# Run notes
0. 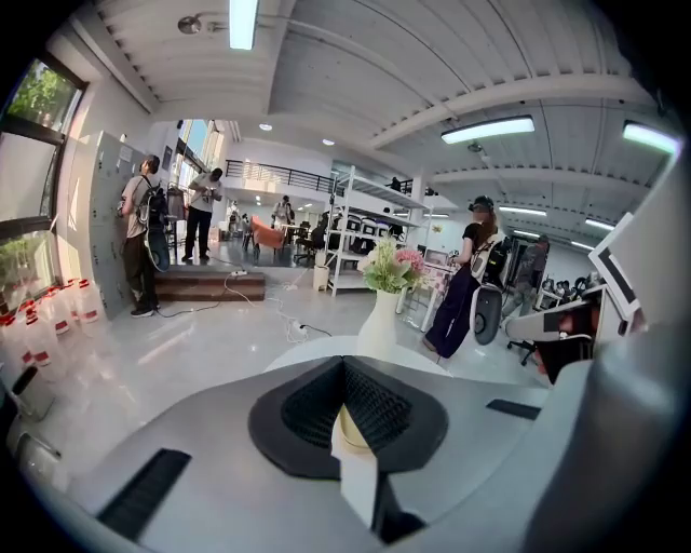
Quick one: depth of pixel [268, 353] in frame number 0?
It's about 1.16 meters away.
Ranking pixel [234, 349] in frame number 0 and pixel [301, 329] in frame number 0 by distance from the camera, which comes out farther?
I'd go with pixel [301, 329] in frame number 0.
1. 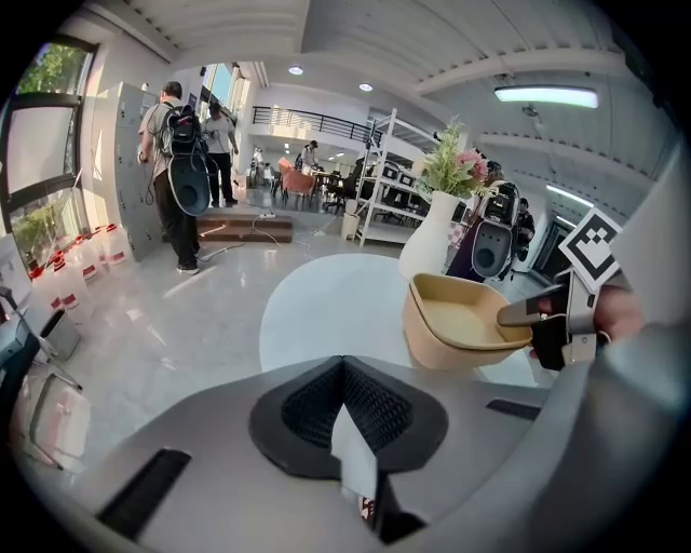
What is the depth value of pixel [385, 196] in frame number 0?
Close to 2.77 meters.
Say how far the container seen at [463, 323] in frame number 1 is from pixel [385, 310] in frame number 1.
Around 0.12 meters, point to point.
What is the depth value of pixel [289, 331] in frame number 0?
About 1.50 meters from the camera.
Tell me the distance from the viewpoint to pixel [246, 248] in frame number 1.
Approximately 1.70 meters.
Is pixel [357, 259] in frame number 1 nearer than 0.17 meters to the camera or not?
No.
